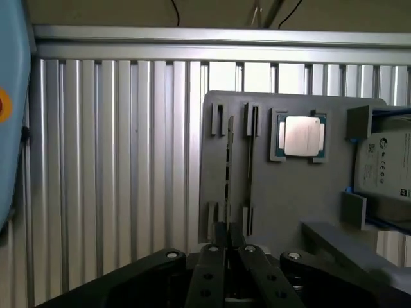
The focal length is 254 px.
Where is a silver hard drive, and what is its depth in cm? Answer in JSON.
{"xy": [385, 167], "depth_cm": 23.5}
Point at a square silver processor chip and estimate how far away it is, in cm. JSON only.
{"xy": [302, 136], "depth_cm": 27.0}
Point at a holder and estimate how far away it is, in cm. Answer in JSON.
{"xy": [289, 199], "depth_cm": 28.5}
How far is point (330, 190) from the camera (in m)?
0.286
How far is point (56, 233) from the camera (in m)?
0.288
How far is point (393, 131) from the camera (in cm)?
22.8
